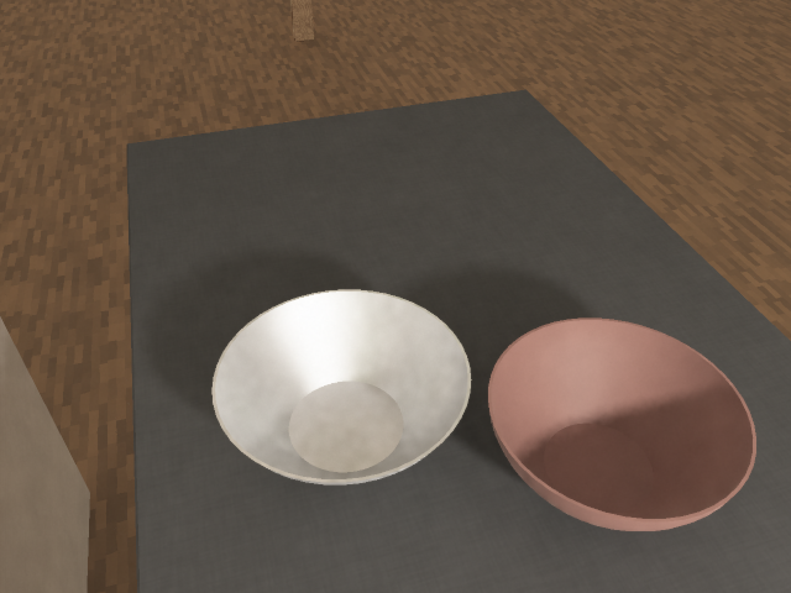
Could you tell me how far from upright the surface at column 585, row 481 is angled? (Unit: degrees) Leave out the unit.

90

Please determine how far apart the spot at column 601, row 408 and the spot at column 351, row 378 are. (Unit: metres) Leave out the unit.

0.18

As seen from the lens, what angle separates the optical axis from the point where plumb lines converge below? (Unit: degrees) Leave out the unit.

49

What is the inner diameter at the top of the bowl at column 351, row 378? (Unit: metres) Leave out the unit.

0.16

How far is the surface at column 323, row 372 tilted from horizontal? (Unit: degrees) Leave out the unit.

46

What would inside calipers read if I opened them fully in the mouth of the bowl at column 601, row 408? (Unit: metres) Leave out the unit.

0.15

